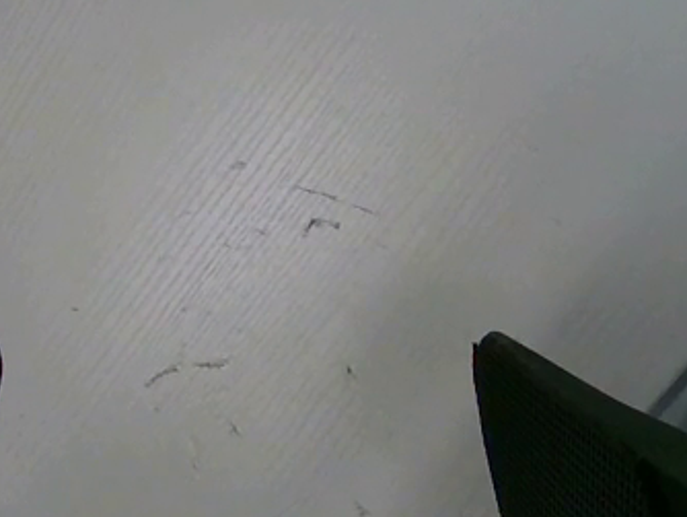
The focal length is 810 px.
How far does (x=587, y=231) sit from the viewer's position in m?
0.27

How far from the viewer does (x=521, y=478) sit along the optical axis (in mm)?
125

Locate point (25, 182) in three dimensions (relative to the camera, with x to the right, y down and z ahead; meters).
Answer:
(-0.132, -0.032, 0.324)

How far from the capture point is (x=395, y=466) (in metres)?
0.29

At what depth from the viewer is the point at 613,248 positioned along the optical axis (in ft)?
0.89

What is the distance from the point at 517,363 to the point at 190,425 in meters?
0.20

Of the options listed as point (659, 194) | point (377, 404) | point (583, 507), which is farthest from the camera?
point (377, 404)

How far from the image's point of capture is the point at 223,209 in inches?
11.94

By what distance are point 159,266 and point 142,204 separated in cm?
2.5

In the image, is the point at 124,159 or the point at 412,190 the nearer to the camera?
the point at 412,190

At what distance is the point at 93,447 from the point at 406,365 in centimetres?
13.1

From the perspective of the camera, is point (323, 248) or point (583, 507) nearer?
point (583, 507)

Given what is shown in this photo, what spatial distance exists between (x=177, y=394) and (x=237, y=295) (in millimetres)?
46

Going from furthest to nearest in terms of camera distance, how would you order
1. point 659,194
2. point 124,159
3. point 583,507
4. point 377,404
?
point 124,159 > point 377,404 > point 659,194 > point 583,507

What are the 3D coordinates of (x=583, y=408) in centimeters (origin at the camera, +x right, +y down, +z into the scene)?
(3.1, 2.0, 10.8)

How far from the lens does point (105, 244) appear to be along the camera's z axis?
31.5cm

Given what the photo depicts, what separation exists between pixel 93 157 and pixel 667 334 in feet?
0.72

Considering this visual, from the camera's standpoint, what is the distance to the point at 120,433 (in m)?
0.31

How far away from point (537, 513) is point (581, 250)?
0.17 m

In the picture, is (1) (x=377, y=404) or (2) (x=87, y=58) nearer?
(1) (x=377, y=404)

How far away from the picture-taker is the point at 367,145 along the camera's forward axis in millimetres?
291

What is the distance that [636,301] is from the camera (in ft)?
0.89

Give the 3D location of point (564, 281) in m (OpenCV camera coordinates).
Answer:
(0.073, 0.008, 0.276)
